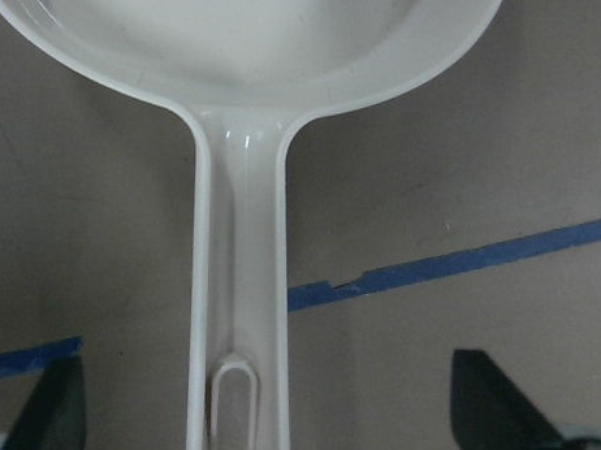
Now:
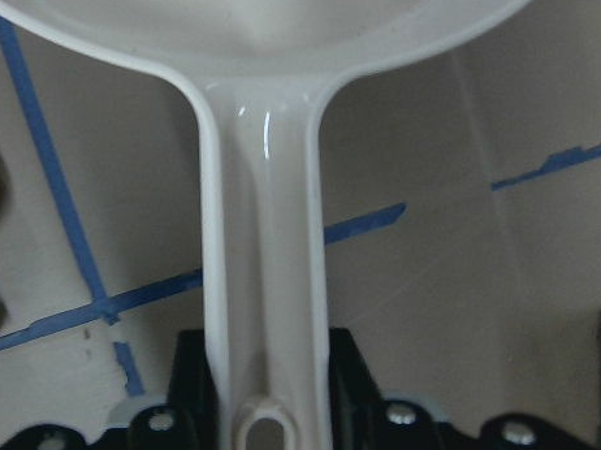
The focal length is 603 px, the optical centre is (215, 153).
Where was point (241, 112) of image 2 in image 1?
moved
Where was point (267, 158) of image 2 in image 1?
moved
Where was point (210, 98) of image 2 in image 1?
moved
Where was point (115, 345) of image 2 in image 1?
out of view
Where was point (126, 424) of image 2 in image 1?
on the gripper
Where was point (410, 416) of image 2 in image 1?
on the gripper
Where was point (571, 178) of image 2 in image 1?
[308, 323]
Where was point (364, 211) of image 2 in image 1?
[18, 344]
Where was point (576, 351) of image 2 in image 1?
out of view
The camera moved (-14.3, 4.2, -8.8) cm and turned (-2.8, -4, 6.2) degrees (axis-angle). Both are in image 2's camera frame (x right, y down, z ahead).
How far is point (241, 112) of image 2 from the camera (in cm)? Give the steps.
Match in image 1: it moved, so can't triangulate
Estimated depth ≈ 15.5 cm
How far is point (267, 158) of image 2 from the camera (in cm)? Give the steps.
Match in image 1: it moved, so can't triangulate
Estimated depth ≈ 15.4 cm
